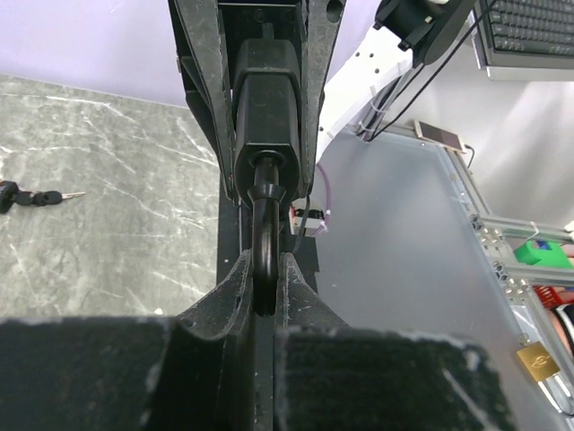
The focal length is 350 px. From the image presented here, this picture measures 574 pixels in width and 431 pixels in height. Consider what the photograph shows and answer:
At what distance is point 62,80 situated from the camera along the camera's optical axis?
67.9 cm

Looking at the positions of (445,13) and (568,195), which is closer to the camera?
(445,13)

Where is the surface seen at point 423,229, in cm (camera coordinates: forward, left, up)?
(69.7, -27.4, -2.3)

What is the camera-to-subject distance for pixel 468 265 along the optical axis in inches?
26.61

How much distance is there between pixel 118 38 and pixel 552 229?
3.255 feet

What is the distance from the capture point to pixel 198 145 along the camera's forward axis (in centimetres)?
65.2

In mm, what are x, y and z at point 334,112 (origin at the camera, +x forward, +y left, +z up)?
(459, -64, 137)

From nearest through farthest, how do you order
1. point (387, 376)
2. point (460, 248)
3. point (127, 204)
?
point (387, 376), point (127, 204), point (460, 248)

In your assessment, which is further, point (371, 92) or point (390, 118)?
point (390, 118)

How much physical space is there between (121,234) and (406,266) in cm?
47.2

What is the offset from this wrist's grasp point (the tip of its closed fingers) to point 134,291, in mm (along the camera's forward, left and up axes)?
(308, 193, -79)

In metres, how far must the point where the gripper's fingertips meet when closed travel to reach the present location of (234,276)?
0.040

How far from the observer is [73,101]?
24.61 inches

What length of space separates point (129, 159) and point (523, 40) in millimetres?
667

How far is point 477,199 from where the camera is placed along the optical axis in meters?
0.816

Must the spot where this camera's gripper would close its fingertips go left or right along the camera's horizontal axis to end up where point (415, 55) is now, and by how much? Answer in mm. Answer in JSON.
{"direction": "right", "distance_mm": 173}

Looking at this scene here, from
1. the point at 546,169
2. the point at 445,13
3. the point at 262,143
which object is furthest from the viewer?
the point at 546,169

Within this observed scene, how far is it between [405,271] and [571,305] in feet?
1.461

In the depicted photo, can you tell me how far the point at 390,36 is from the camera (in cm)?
43.9

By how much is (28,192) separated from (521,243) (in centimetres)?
93.4

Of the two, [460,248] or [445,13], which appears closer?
[445,13]

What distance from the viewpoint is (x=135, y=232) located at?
50.9 cm

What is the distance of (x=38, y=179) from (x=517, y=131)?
3.943 feet

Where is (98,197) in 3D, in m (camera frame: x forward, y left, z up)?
(0.524, 0.282, 0.030)

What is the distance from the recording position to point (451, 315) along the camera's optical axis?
1.932ft

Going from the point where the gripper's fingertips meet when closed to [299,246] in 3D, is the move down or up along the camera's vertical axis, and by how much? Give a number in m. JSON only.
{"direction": "down", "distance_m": 0.029}

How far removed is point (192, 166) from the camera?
0.617 m
